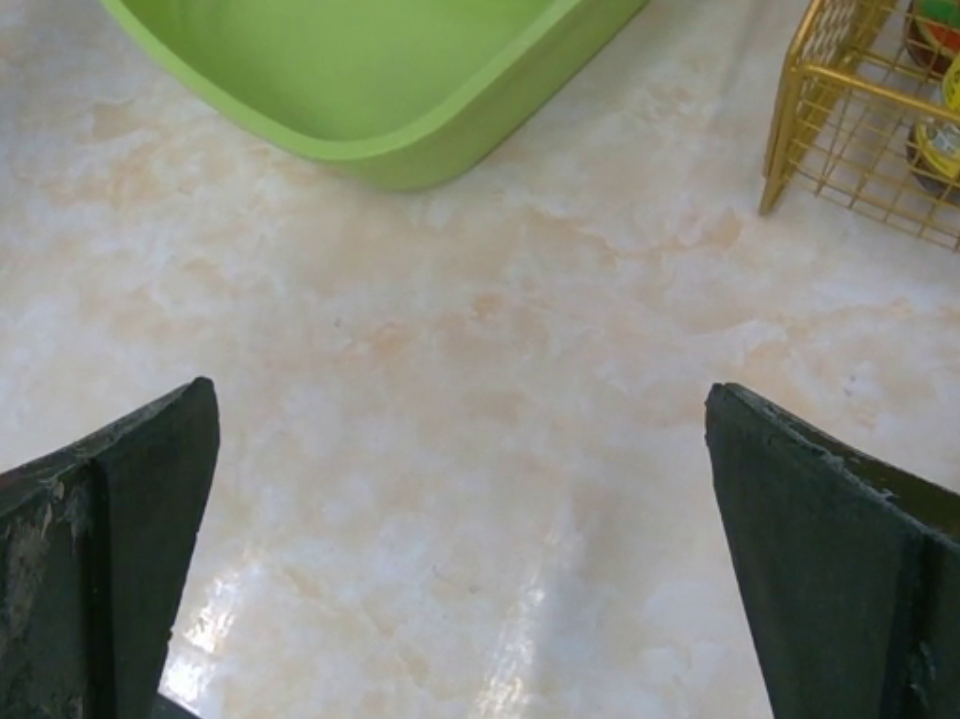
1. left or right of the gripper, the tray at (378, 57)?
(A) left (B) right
A
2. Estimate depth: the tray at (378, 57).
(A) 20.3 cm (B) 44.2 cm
B
